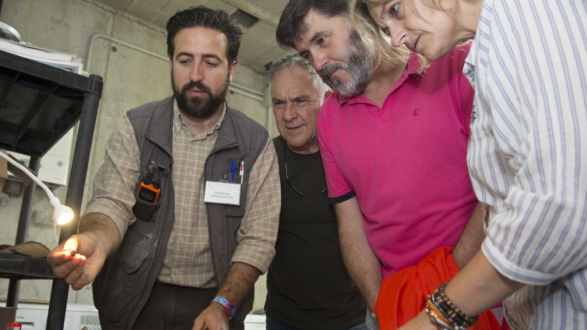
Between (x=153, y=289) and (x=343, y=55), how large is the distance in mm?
1072

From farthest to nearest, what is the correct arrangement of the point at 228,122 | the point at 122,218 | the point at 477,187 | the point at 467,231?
1. the point at 228,122
2. the point at 122,218
3. the point at 467,231
4. the point at 477,187

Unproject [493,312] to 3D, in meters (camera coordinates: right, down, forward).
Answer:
(0.50, 0.37, 1.25)

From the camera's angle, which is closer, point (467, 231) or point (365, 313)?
point (467, 231)

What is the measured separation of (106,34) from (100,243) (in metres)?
3.42

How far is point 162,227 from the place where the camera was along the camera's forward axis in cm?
171

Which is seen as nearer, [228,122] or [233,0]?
[228,122]

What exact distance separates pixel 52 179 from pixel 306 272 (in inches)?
94.8

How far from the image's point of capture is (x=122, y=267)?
166cm

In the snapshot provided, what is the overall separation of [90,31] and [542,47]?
4.27 m

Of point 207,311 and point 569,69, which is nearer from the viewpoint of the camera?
point 569,69

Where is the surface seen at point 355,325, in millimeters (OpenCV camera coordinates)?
(260, 679, 2093)

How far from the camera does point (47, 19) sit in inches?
158

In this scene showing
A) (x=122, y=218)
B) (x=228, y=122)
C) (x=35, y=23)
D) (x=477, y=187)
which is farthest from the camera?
(x=35, y=23)

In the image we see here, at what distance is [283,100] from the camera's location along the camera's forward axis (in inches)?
90.2

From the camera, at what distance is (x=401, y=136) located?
147cm

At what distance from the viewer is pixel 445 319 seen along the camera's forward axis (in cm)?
82

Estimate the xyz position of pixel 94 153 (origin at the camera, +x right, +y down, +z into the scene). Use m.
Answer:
(-1.71, -0.10, 4.16)

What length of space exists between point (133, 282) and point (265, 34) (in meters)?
3.63

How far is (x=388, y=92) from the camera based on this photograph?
1.61 m

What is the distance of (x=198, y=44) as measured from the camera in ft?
6.42

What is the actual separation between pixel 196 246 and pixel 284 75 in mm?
964

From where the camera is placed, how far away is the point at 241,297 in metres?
1.62
